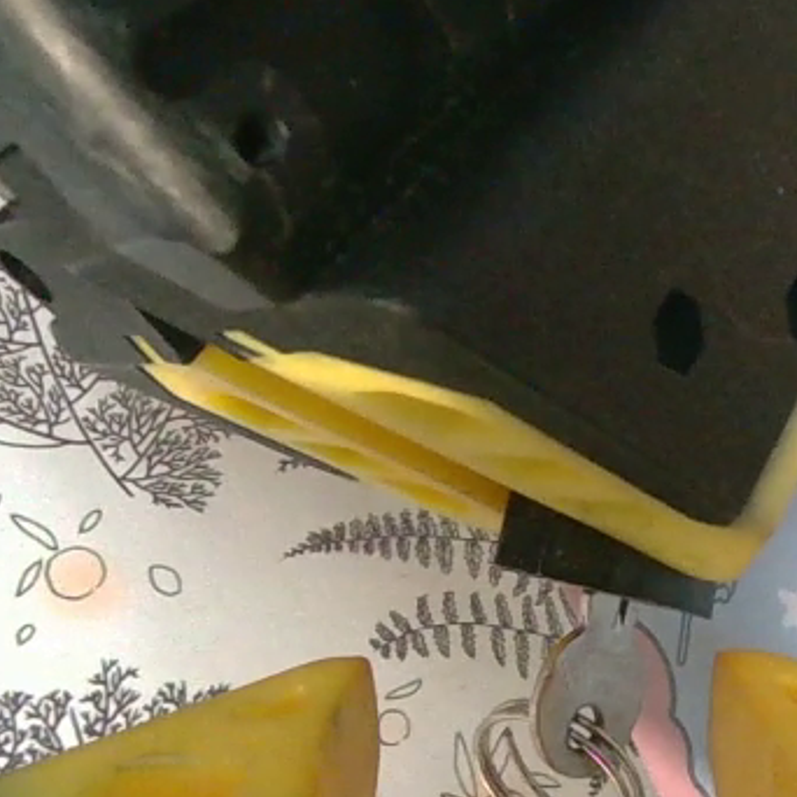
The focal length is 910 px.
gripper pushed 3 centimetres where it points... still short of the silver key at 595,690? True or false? False
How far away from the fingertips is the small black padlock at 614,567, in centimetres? 1.5
